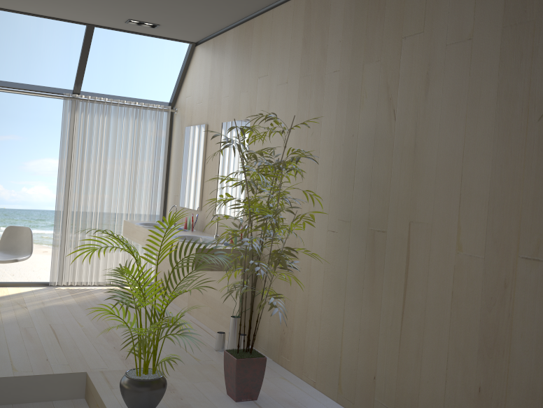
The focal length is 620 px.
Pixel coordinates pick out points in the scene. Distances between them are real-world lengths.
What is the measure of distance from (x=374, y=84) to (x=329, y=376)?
6.03 ft

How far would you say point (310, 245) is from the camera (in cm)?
424

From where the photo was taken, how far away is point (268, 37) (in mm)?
5026

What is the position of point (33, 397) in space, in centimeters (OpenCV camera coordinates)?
(-149, 121, 391)

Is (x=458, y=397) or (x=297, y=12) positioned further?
(x=297, y=12)

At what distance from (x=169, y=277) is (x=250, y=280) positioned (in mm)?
1461

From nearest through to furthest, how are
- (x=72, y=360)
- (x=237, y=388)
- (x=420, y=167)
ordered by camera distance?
(x=420, y=167), (x=237, y=388), (x=72, y=360)

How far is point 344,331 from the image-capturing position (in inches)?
150

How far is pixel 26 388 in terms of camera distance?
12.7ft

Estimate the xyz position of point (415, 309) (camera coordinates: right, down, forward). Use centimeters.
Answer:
(75, 55, 325)

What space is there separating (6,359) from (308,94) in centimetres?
274

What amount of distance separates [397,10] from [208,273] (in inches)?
117

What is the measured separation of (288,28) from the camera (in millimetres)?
4708

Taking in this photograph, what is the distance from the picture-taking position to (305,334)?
424cm

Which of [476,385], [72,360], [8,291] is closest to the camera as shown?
[476,385]

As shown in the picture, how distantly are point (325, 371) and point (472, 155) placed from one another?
70.3 inches

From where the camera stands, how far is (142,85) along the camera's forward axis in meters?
16.8

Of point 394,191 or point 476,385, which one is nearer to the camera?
point 476,385

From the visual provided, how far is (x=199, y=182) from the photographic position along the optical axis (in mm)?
6251

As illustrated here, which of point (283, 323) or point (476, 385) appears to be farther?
point (283, 323)

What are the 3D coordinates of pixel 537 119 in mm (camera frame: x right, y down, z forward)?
(1121, -355, 2606)

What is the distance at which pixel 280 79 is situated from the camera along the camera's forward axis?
479 cm

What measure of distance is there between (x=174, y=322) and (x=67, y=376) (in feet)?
3.40
